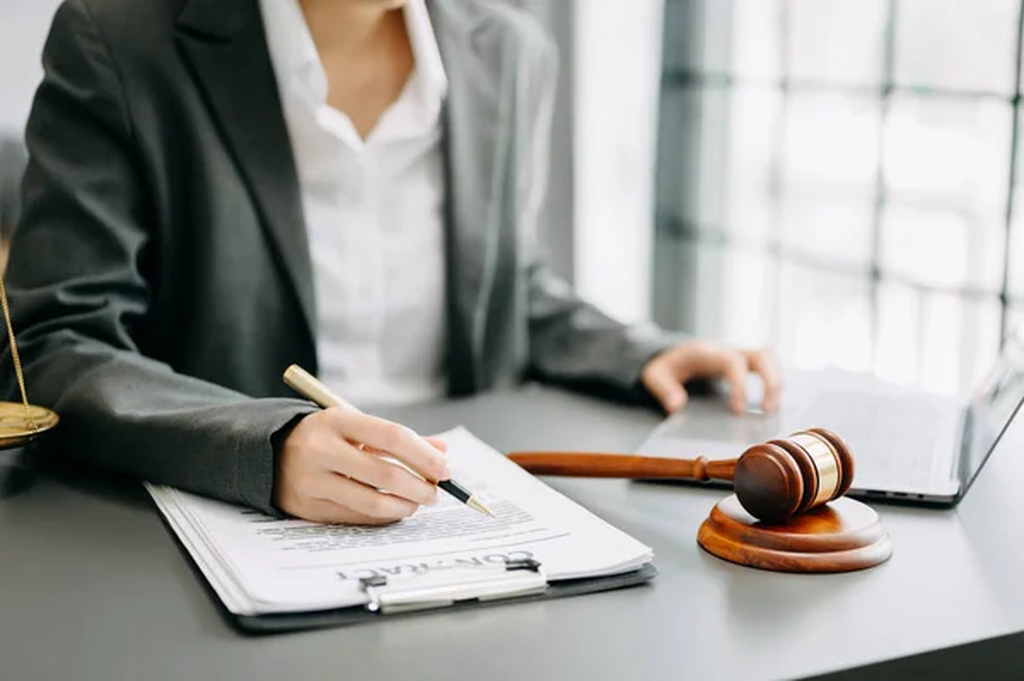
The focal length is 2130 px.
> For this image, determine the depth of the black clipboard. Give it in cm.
103.7 cm
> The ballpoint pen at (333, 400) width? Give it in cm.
1.1 cm
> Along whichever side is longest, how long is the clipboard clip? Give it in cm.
8.7 cm
